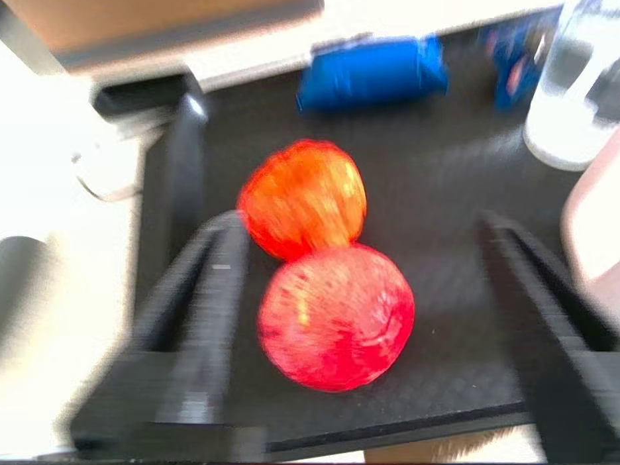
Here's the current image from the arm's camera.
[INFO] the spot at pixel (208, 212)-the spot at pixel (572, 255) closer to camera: The spot at pixel (572, 255).
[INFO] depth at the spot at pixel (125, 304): 31.1 centimetres.
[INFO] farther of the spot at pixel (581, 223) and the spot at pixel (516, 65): The spot at pixel (516, 65).
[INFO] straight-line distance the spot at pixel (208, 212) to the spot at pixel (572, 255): 24.9 centimetres.
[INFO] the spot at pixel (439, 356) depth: 24.8 centimetres.
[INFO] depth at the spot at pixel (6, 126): 41.1 centimetres.
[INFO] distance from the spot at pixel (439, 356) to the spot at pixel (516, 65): 20.8 centimetres.
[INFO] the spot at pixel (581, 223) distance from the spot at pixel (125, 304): 30.3 centimetres.
